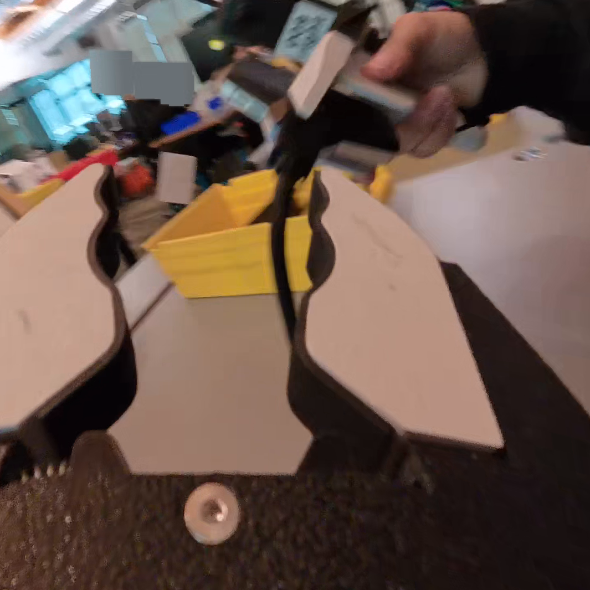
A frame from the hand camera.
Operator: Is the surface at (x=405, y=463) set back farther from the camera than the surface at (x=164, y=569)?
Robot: Yes.
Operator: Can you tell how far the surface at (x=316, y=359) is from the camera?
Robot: Approximately 7.6 cm.
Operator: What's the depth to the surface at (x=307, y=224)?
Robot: The depth is 47.7 cm.
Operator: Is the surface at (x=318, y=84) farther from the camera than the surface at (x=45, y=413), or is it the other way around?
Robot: the surface at (x=318, y=84)
